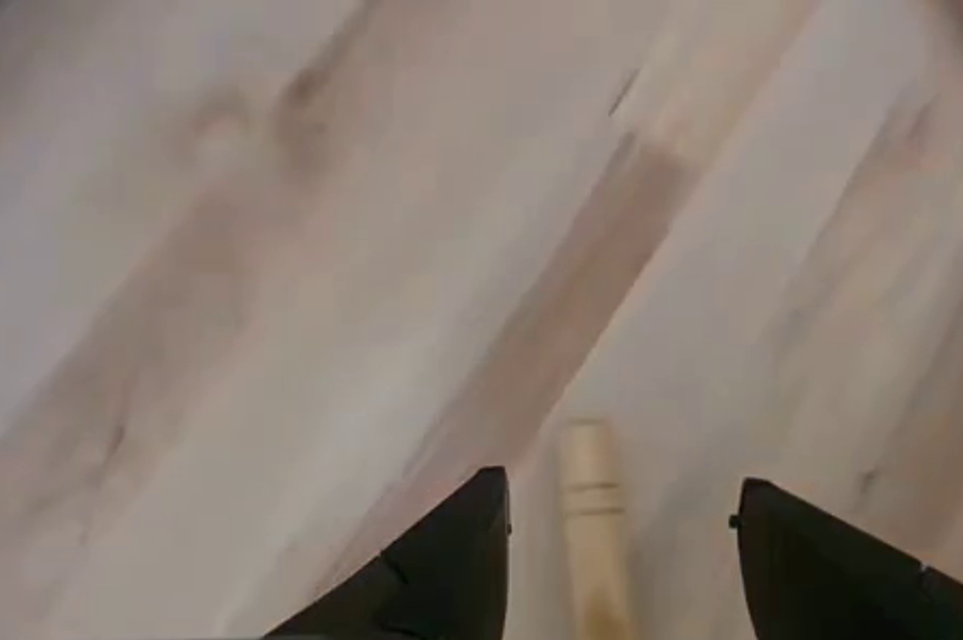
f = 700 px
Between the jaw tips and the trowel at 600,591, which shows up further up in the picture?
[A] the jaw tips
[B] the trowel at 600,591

A

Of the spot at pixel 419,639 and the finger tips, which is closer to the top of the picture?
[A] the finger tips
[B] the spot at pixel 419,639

A

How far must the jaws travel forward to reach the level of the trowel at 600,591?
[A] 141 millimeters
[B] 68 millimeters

B

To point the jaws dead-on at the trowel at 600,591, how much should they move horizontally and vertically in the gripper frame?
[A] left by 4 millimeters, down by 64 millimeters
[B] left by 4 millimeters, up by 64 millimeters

A

